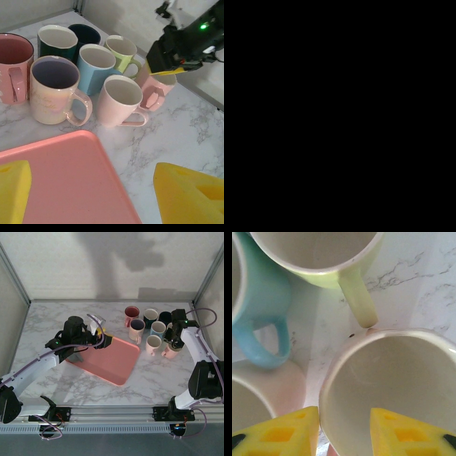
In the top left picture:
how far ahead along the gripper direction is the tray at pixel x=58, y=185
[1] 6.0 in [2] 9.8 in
1
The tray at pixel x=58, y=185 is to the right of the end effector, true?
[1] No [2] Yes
1
